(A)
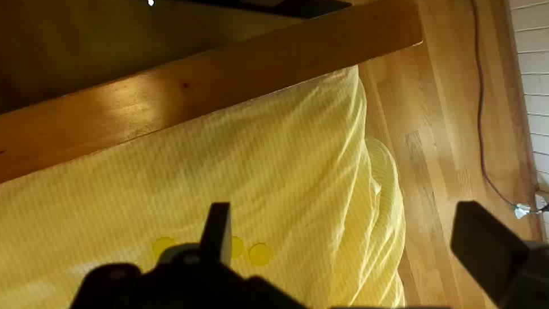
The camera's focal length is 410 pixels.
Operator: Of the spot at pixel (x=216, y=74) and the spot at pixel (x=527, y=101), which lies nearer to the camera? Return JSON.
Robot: {"result": "spot at pixel (x=216, y=74)"}
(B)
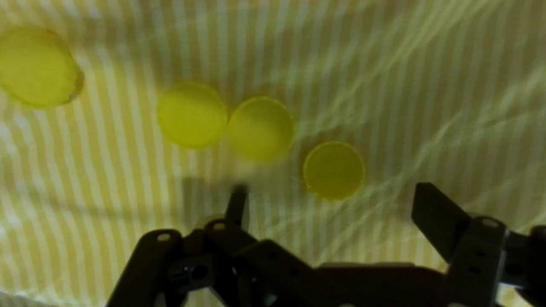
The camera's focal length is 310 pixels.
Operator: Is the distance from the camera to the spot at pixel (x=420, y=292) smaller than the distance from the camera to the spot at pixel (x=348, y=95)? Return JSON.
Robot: {"result": true}
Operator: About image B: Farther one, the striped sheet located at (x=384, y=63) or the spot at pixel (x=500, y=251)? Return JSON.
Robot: {"result": "striped sheet located at (x=384, y=63)"}
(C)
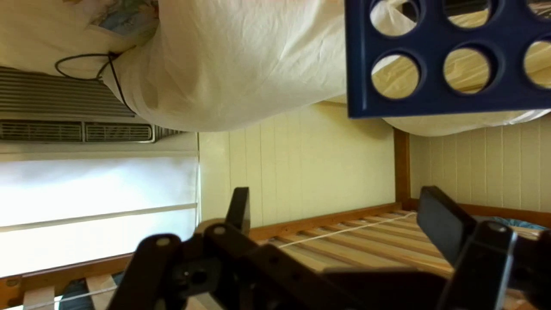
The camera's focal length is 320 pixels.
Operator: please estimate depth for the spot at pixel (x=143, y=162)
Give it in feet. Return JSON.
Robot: {"result_ft": 3.6}
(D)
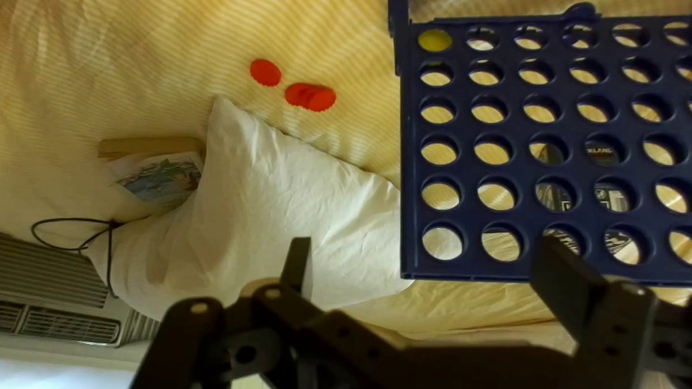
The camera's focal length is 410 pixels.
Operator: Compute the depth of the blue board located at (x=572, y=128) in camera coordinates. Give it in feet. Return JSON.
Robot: {"result_ft": 0.9}
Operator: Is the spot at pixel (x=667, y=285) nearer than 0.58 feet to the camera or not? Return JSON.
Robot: {"result": false}
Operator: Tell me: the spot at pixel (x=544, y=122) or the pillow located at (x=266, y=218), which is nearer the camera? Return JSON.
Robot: {"result": "spot at pixel (x=544, y=122)"}
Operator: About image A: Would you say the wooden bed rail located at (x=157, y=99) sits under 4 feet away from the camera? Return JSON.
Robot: {"result": true}
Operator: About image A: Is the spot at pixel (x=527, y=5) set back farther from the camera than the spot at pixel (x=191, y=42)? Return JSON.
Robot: {"result": true}
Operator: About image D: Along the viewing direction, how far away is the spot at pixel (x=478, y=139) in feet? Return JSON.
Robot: {"result_ft": 0.9}
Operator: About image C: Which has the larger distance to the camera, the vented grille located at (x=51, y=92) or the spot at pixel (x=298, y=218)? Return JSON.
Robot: {"result": "spot at pixel (x=298, y=218)"}
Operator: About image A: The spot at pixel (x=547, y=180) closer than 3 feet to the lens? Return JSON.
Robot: {"result": false}
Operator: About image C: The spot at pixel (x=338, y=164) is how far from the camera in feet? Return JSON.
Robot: {"result_ft": 5.7}
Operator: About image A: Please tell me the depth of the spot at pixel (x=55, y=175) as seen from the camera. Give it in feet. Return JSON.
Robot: {"result_ft": 1.8}
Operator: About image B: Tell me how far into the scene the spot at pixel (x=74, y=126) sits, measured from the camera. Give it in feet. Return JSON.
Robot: {"result_ft": 0.5}
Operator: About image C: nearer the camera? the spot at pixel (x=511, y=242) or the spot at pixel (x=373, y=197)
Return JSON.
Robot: {"result": "spot at pixel (x=511, y=242)"}
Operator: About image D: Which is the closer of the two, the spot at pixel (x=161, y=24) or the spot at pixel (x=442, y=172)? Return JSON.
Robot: {"result": "spot at pixel (x=442, y=172)"}
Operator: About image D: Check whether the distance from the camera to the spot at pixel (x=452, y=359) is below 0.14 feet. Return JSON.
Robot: {"result": false}
